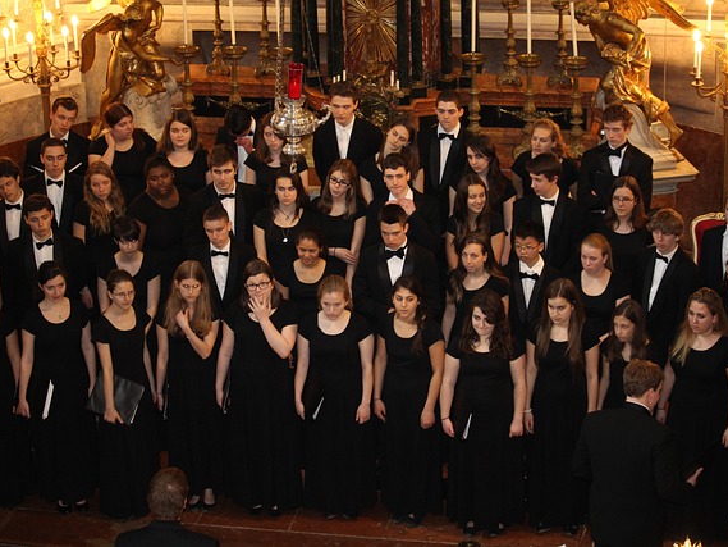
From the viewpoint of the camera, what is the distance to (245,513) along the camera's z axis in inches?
496

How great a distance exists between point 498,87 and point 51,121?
354 centimetres

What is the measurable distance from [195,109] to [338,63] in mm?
1496

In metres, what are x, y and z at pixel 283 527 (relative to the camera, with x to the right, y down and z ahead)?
(-0.43, 1.34, 12.39)

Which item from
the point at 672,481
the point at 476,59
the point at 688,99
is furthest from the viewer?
the point at 688,99

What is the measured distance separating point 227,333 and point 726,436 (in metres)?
2.61

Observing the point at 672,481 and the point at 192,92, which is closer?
the point at 672,481

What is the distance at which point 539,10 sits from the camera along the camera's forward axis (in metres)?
18.3

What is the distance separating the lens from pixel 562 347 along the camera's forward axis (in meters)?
11.7

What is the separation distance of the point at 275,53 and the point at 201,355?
5.70 meters

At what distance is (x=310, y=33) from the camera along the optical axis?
1641 cm

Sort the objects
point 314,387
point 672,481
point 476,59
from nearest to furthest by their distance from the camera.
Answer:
point 672,481, point 314,387, point 476,59

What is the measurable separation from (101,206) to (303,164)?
47.0 inches

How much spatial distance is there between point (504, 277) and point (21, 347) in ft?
9.43

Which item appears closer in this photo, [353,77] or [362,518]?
[362,518]

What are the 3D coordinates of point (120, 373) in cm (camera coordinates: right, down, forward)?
(-127, 52, 1224)

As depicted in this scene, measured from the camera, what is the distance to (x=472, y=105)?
15.4 metres

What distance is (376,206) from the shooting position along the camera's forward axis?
13089 millimetres

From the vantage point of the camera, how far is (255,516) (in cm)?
1255

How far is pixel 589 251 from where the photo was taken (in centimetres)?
1199

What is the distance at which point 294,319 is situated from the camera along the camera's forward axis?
39.6 ft

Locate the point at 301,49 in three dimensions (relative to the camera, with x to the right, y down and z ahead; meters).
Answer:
(-0.44, -1.58, 16.53)
